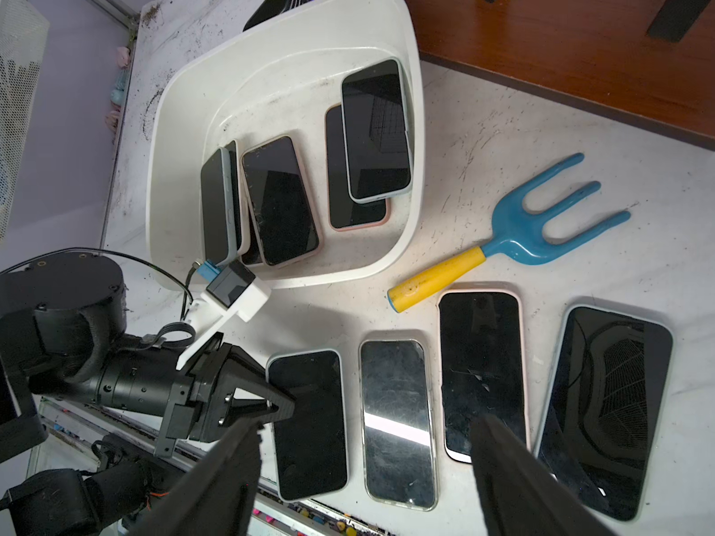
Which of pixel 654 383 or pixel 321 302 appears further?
pixel 321 302

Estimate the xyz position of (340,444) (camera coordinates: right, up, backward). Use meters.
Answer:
(-0.018, -0.178, -0.328)

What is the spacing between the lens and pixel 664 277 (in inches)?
9.42

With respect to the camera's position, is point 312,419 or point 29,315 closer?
point 29,315

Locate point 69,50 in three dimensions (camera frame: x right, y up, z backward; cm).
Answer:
(-51.0, 35.9, -53.4)

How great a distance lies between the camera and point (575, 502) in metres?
0.062

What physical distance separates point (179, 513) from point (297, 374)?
0.307 m

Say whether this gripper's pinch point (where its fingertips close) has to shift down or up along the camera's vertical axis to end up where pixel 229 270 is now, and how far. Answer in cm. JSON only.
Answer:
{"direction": "up", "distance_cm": 4.7}

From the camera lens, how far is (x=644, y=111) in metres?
0.246

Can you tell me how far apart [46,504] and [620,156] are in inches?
26.51

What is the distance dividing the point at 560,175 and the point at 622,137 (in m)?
0.055

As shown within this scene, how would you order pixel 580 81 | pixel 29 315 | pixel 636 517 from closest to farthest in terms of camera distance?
pixel 29 315, pixel 636 517, pixel 580 81

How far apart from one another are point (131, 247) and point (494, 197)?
590mm

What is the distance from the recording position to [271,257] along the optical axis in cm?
38.2

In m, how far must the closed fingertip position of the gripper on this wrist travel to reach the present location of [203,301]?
0.220

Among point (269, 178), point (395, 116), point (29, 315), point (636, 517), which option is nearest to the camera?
point (29, 315)

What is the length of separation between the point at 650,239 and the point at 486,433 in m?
0.267

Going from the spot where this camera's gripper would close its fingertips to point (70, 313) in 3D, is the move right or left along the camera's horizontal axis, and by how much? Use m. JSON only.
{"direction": "left", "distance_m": 0.201}

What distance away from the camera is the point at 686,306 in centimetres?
23.3

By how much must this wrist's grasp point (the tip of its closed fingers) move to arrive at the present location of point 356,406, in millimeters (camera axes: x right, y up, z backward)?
(-3, -94, -240)

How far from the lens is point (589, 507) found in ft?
0.802

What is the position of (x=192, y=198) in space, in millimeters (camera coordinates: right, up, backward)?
(-244, 96, -449)

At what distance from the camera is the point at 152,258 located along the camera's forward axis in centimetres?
39.5

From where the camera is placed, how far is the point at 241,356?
29.4 cm

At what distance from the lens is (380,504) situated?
315 millimetres

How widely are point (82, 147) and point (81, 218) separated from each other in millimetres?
122

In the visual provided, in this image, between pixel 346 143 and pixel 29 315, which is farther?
pixel 346 143
